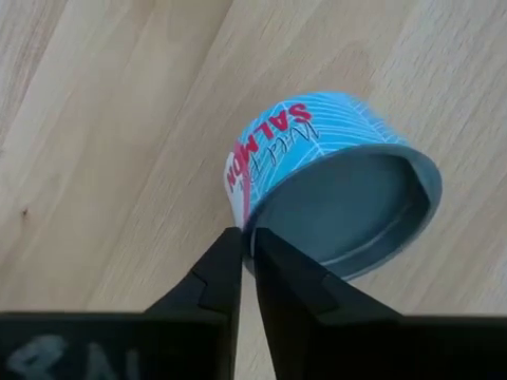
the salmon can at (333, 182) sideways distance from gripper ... 3 cm right
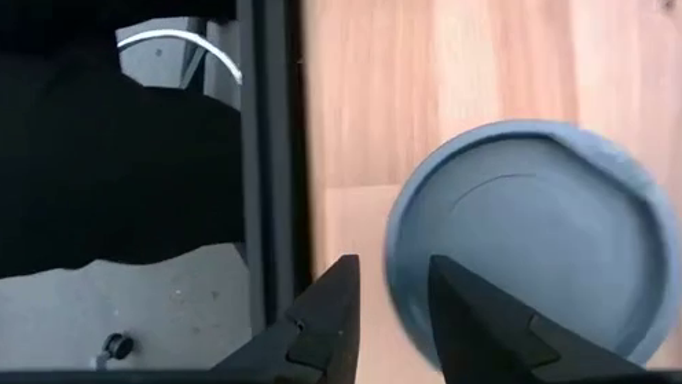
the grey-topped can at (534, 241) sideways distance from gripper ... 3 cm right
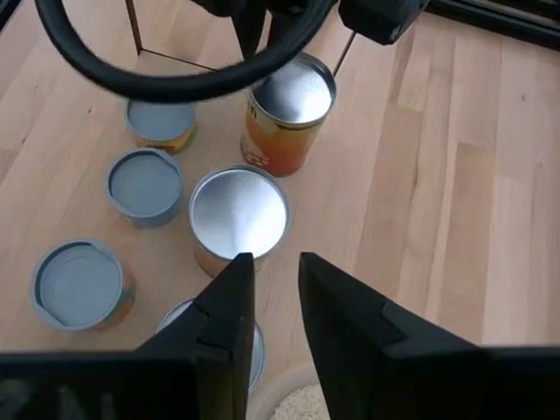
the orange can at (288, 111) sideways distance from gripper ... 2 cm right
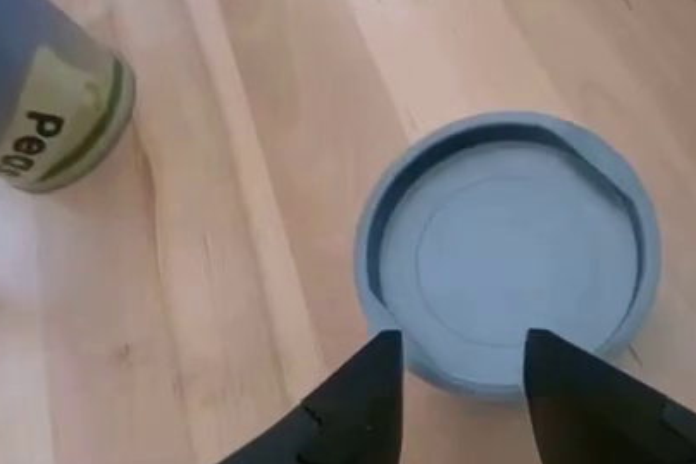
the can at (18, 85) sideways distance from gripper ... 14 cm left
